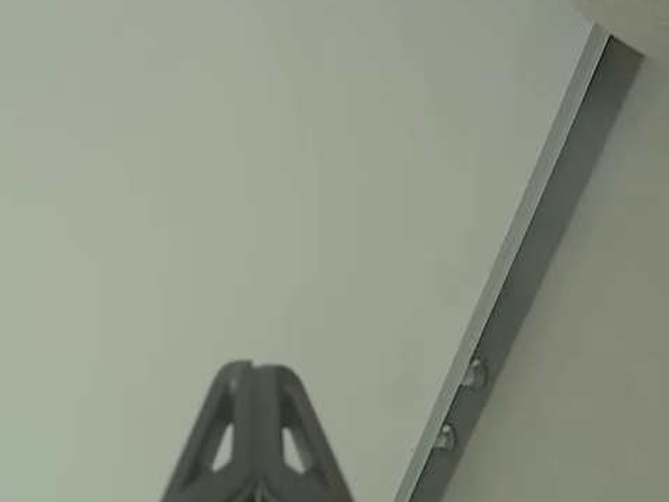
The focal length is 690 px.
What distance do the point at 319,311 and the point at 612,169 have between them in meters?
0.323

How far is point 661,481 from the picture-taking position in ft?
2.004

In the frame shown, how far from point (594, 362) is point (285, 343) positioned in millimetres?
306

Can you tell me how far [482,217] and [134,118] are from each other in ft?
1.173

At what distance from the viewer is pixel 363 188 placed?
682 millimetres

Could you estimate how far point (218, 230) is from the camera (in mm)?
659

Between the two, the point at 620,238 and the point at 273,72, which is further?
the point at 620,238

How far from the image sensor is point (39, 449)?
699mm

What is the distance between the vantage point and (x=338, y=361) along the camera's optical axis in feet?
2.484

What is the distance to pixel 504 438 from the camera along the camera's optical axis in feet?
2.671

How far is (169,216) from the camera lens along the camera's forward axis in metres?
0.640

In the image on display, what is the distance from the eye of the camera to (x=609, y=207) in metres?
0.734

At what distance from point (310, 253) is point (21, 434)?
1.194 feet

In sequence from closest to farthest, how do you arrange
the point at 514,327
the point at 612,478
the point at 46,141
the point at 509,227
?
the point at 46,141
the point at 612,478
the point at 509,227
the point at 514,327

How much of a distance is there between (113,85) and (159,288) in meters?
0.197

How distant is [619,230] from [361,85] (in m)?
0.290

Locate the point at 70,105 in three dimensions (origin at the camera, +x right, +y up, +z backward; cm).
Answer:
(-22.5, 12.5, -57.8)

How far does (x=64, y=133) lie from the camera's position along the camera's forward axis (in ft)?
1.916

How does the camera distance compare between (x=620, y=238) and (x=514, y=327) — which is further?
(x=514, y=327)

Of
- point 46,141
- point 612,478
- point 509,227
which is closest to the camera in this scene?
point 46,141

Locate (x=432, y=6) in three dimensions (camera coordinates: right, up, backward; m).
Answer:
(0.081, 0.208, -0.632)

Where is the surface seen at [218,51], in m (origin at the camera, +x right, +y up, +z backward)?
(-0.099, 0.169, -0.596)
